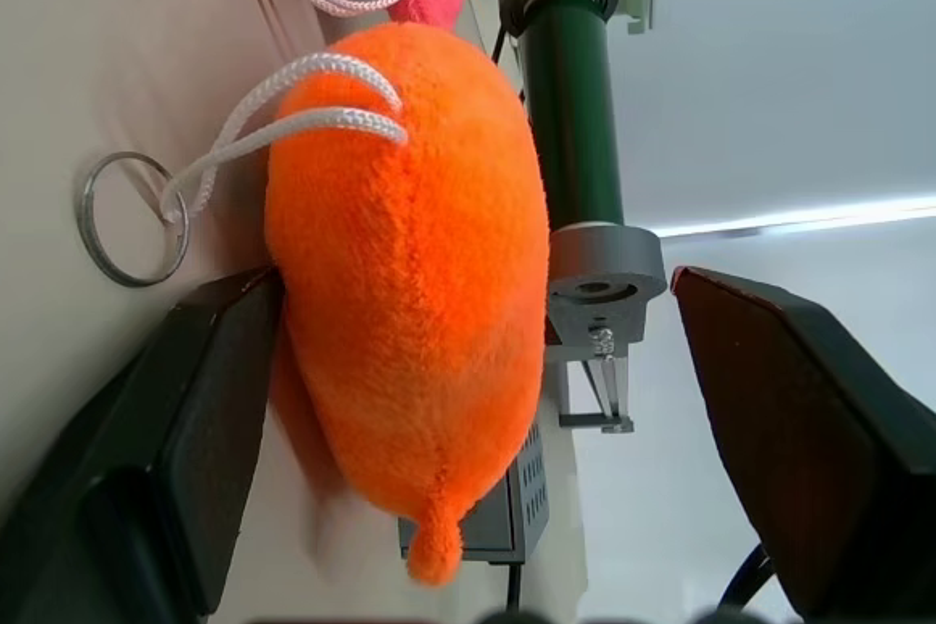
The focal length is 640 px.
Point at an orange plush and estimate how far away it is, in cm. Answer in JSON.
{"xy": [411, 250], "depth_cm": 8.5}
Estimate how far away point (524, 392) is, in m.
0.109
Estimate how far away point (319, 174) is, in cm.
8.7
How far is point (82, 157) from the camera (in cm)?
8.2
